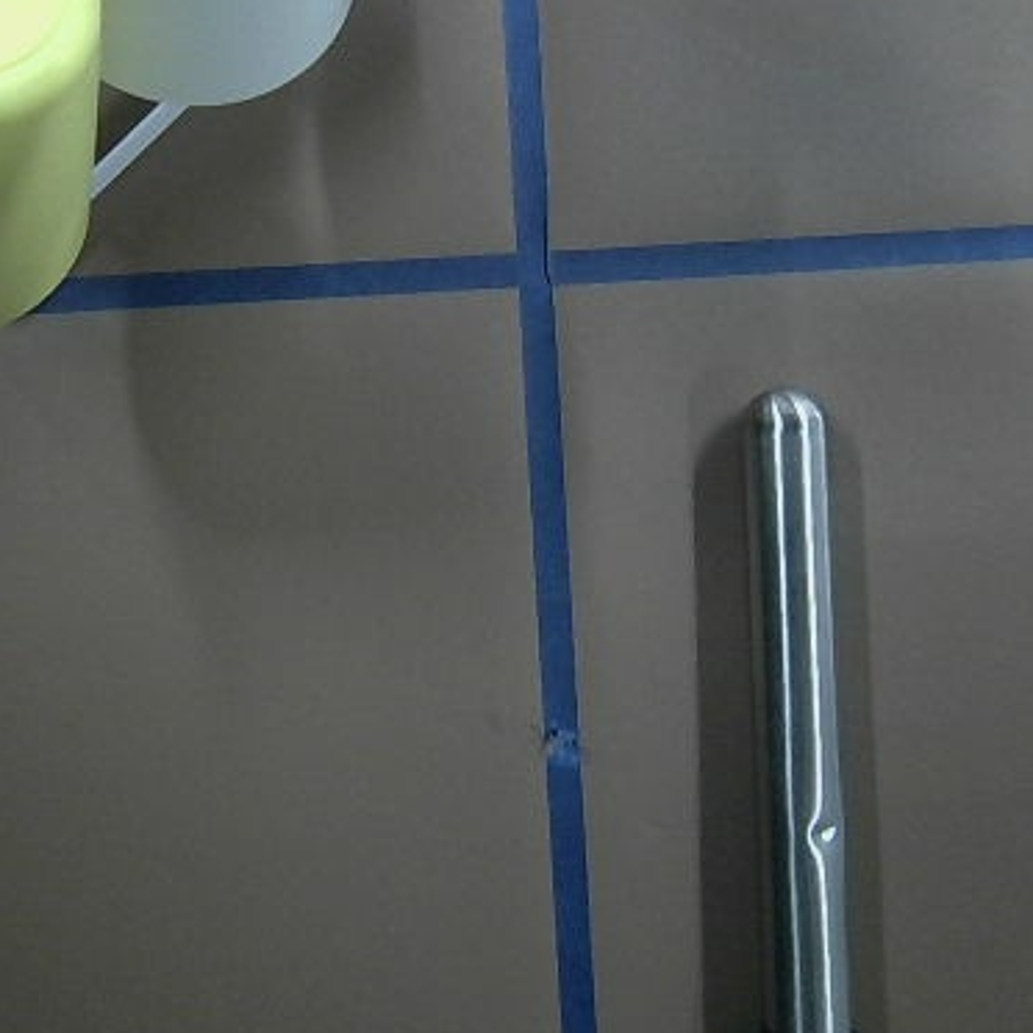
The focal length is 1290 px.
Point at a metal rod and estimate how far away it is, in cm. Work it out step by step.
Position in the image: (790, 442)
Edges: (766, 716), (838, 713)
Apparent size = √((838 - 766)² + (716 - 713)²) = 72 px
True size ≈ 1.9 cm
Distance from the camera = focal length × true size / apparent size = 1290 × 1.9 / 72 = 34.0 cm
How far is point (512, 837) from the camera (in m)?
0.363
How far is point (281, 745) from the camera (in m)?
0.362
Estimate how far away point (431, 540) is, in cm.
36.4
